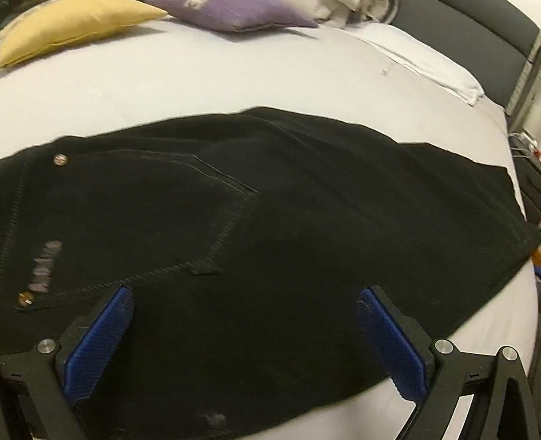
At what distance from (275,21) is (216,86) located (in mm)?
453

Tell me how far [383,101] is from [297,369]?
57.1cm

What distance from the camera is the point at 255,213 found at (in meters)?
0.194

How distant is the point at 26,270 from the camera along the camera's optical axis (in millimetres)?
120

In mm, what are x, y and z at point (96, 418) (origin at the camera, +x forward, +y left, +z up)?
(85, 81, -99)

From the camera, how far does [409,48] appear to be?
3.333 feet

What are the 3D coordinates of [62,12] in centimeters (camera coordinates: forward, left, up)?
(35.3, 47.8, 49.2)

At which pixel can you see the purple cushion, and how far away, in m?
(231, 8), 0.557 m

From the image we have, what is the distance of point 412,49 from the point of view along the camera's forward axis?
3.319 ft

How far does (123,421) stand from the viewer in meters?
0.090

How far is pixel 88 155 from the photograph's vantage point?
19.1 centimetres

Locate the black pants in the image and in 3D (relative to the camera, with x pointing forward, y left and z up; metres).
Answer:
[209, 261], at (0.163, 0.037, -0.026)

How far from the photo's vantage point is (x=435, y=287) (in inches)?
7.84

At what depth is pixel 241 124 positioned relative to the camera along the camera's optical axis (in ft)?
0.861

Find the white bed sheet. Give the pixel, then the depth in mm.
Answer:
(165, 88), 359 mm

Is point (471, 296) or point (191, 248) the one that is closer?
point (191, 248)

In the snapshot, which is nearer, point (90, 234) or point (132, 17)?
point (90, 234)

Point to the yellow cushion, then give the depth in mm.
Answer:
(76, 23), 373 mm

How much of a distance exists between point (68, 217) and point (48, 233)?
0.020m

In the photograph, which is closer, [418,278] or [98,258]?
[98,258]

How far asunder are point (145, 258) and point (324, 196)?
0.149 m
